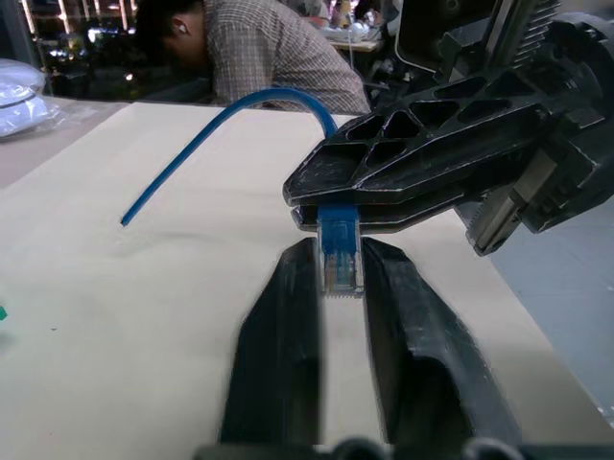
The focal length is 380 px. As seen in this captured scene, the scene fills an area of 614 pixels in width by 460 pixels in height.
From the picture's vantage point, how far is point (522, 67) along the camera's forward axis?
11.1cm

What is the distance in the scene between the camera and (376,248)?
86 mm

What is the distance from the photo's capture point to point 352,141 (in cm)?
10.2

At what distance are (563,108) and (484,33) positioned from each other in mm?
41

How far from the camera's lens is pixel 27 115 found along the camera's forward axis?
0.416 meters

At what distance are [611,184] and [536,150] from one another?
0.023m

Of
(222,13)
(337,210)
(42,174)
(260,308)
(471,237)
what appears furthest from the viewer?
(222,13)

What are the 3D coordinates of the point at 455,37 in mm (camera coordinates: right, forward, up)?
(52, 132, 68)

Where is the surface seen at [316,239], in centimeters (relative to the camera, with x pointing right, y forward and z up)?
(0.2, 8.8, -0.2)

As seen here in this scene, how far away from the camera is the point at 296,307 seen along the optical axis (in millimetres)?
70

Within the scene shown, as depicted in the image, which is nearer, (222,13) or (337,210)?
(337,210)

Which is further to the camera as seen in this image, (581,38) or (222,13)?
(222,13)

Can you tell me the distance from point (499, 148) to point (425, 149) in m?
0.021

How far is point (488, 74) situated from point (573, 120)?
26 mm

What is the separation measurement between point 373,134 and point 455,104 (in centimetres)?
2.3

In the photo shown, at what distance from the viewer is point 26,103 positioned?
1.373ft

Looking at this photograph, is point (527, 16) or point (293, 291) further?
point (527, 16)

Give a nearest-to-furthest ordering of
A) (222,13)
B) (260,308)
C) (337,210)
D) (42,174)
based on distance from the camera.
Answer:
(260,308)
(337,210)
(42,174)
(222,13)

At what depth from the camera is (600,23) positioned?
0.104 metres

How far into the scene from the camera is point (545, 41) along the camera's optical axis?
0.111 m

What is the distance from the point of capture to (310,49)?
91.2 centimetres

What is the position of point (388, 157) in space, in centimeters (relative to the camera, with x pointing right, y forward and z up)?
(2.1, 9.7, 1.9)

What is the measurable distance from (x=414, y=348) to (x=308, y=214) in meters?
0.051
